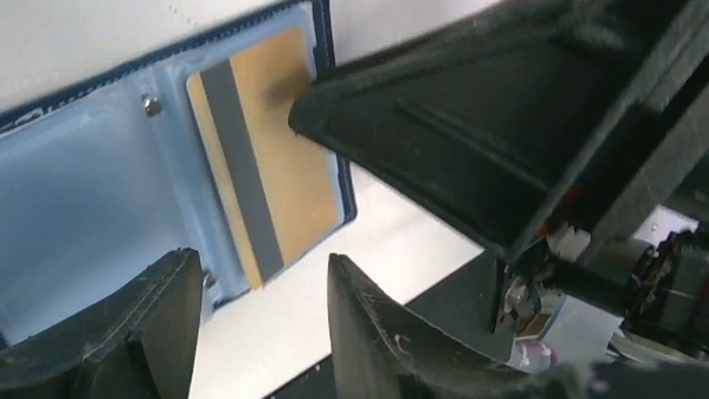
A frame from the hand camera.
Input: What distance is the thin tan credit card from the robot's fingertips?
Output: 6.1cm.
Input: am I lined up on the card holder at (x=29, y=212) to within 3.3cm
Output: No.
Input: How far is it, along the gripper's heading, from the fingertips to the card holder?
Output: 0.9cm.
